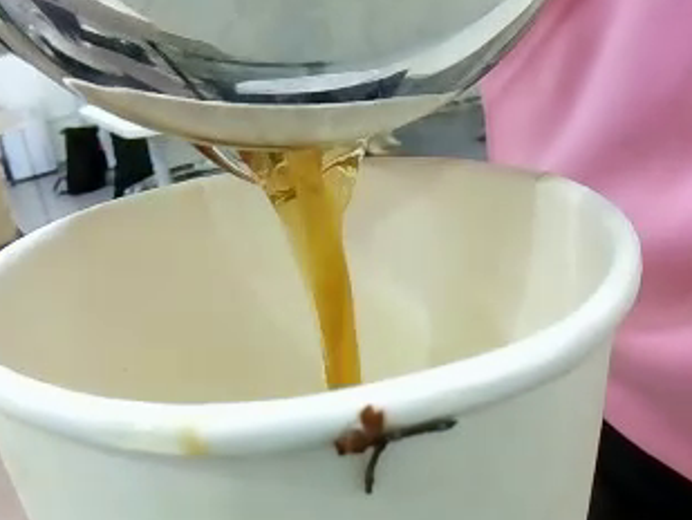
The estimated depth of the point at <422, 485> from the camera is 6.9 centimetres.
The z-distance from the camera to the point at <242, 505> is 6.6 centimetres.
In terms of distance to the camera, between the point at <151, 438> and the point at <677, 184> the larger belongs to the point at <677, 184>.
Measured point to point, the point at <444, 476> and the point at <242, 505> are 1.8 centimetres apart.
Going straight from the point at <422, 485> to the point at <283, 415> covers 1.5 centimetres.
